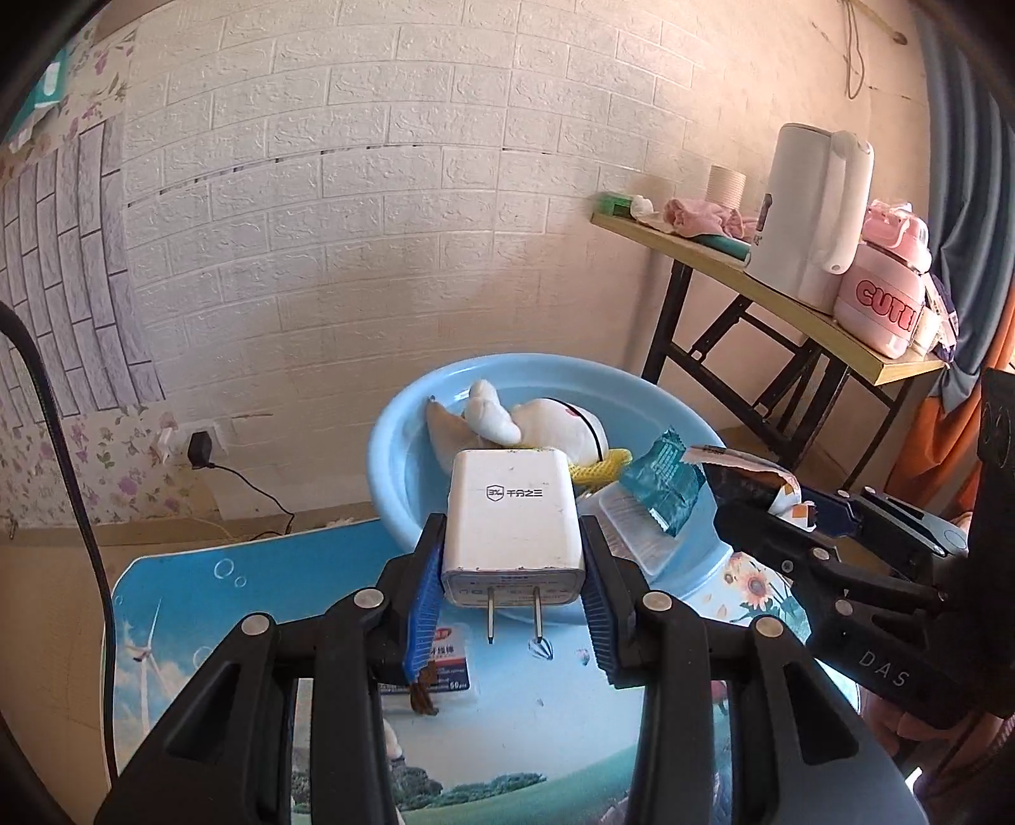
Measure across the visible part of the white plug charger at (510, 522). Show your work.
True size ~ 4.9 cm
Edges: (506, 449), (515, 606)
Size in pixels = sqrt((515 - 506)**2 + (606 - 449)**2) = 157 px
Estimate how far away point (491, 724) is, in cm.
18.2
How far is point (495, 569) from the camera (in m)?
0.097
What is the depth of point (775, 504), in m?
0.124
